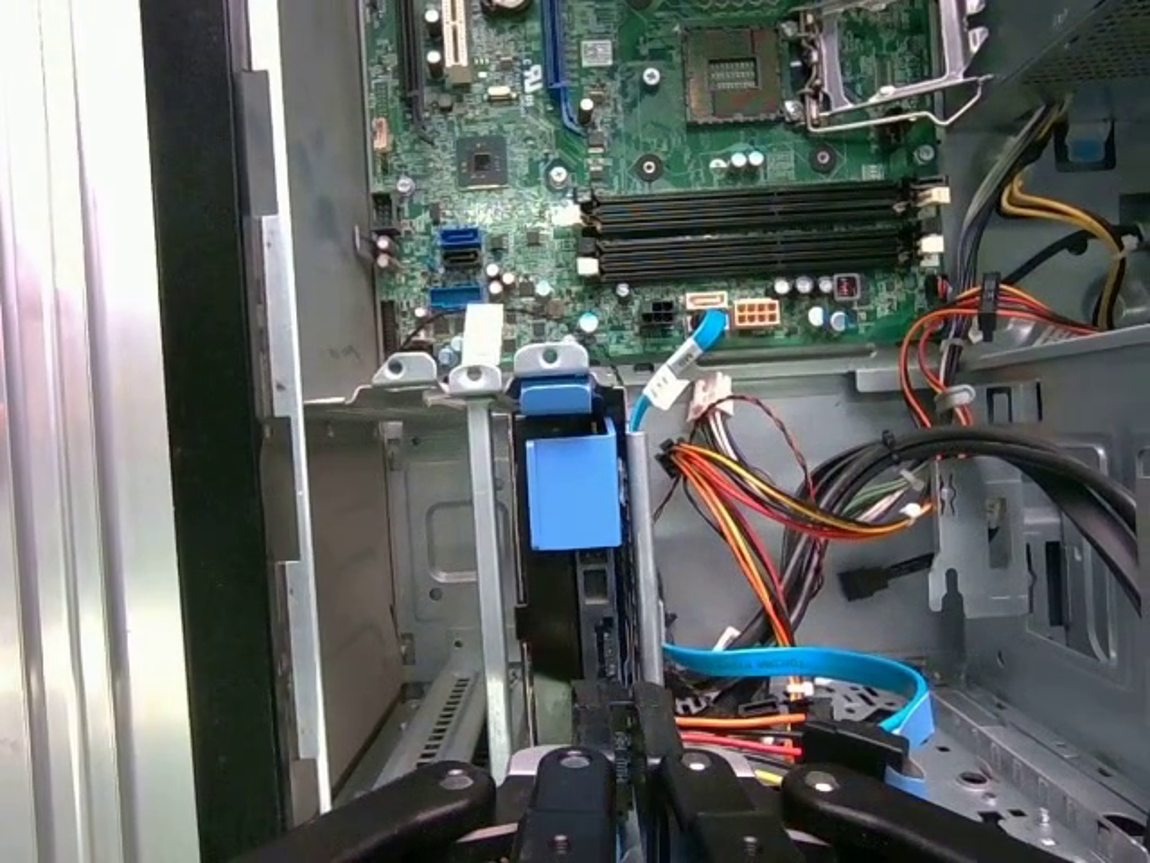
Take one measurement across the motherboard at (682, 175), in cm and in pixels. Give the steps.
Actual size ≈ 24.2 cm
Edge pixels: (375, 184), (935, 169)
Size in the image = √((935 − 375)² + (184 − 169)²) = 560 px
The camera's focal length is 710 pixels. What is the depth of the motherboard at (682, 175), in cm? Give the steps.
Depth = focal length × actual size / size in the image = 710 × 24.2 / 560 = 30.7 cm
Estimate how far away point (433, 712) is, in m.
0.26
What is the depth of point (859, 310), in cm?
30.5
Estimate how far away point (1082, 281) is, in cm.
31.3
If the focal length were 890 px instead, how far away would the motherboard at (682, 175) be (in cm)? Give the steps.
Depth = focal length × actual size / size in the image = 890 × 24.2 / 560 = 38.5 cm
